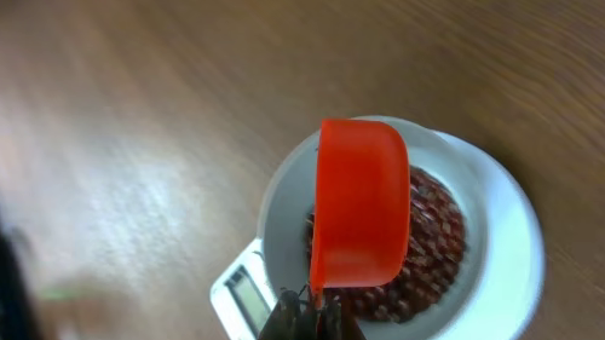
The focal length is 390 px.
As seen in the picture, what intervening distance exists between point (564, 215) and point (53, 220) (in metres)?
0.502

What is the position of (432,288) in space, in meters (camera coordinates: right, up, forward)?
(0.070, -0.064, 0.209)

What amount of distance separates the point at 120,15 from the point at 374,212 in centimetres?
51.8

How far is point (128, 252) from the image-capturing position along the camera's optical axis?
1.286ft

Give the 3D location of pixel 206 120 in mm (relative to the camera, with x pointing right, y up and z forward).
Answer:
(-93, 48, 384)

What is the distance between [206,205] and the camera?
14.14 inches

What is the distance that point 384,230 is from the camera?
9.2cm

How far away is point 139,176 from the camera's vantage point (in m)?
0.410

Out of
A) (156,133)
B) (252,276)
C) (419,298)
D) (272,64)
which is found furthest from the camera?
(156,133)

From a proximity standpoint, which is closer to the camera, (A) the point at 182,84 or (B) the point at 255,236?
(B) the point at 255,236

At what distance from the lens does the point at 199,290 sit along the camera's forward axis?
341 mm

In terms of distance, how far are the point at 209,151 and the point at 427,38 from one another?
215mm

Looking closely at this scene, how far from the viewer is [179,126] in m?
0.400

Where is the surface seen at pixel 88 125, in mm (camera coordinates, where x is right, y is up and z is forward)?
(-253, 53, 474)

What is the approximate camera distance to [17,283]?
46.7 centimetres

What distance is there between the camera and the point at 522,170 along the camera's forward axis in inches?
9.62

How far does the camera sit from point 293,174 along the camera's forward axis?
229 millimetres

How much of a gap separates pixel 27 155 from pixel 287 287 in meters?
0.473

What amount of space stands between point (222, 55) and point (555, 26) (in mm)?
288

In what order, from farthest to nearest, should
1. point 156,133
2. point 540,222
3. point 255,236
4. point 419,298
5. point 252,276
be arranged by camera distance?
point 156,133
point 255,236
point 252,276
point 540,222
point 419,298

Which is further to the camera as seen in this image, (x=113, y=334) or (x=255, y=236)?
(x=113, y=334)

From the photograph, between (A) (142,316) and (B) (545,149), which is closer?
(B) (545,149)

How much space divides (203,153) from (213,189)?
0.039m
